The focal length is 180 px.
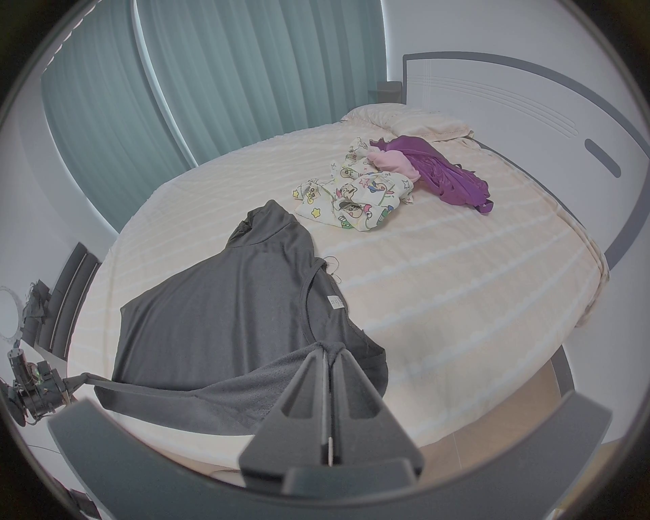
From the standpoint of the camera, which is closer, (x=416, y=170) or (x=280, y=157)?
(x=416, y=170)

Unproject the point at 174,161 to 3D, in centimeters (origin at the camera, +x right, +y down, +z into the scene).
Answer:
(-134.4, -88.7, 113.6)

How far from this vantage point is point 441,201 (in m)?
0.375

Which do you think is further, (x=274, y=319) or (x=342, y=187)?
(x=342, y=187)

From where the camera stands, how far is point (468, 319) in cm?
21.2

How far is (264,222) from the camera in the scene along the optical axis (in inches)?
15.53

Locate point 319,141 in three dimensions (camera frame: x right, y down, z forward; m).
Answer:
(-0.026, -0.573, 0.748)

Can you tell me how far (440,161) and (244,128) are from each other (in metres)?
1.499

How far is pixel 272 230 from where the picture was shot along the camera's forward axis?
1.215 ft

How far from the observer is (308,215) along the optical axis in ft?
1.269

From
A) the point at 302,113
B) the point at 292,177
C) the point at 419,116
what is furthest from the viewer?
the point at 302,113

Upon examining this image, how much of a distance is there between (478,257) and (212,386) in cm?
49.1

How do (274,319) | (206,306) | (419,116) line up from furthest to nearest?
(419,116) → (206,306) → (274,319)

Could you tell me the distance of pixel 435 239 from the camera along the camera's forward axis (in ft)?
1.015

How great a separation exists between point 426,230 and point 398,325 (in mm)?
208

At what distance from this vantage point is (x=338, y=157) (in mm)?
586

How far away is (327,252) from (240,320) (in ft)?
0.643

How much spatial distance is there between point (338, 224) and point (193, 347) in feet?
1.196

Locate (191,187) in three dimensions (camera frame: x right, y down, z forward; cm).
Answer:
(-69.0, -38.0, 73.5)

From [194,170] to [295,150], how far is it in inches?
31.45

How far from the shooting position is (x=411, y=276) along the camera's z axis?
0.273m

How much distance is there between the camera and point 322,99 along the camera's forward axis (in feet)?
3.640
